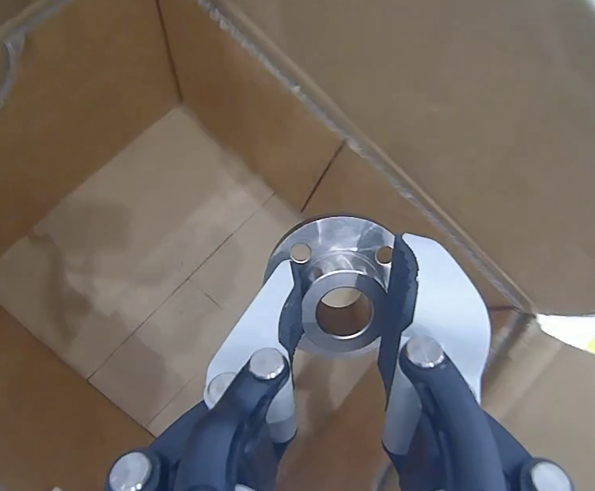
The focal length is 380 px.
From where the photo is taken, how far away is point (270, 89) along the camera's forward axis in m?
0.26

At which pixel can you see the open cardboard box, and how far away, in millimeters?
(54, 127), 278 millimeters

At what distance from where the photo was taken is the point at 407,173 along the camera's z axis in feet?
0.71

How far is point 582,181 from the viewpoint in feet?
0.45

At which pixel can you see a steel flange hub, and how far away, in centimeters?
(335, 237), 13.4 centimeters

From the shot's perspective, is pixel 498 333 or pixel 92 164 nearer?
pixel 498 333

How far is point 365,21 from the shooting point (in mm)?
165

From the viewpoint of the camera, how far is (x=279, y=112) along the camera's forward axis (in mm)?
269

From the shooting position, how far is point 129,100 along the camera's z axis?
317 mm

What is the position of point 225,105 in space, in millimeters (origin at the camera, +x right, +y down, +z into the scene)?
(-59, -109, 320)

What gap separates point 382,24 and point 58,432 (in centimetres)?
27.3

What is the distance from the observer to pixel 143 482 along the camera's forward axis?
0.221ft

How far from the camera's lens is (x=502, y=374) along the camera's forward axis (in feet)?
0.64

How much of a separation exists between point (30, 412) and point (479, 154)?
0.28m

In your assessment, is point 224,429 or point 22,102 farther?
point 22,102

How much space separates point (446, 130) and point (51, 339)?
12.95 inches

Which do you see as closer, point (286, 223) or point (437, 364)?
point (437, 364)

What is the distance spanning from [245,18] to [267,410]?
0.22 m

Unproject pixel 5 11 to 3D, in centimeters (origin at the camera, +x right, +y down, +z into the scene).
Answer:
(-13.9, -11.1, 19.7)
